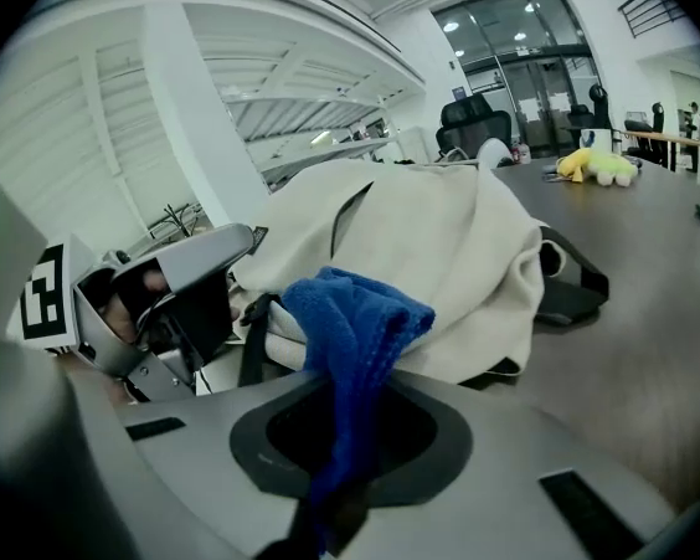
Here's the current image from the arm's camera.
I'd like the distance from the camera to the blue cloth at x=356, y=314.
~3.8 inches
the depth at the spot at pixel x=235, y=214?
~25.0 inches
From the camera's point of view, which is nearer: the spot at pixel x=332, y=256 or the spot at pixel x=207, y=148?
the spot at pixel x=332, y=256
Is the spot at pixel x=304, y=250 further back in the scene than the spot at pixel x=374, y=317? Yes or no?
yes
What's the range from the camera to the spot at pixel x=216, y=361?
~9.8 inches
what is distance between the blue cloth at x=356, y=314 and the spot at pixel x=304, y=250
~4.2 inches
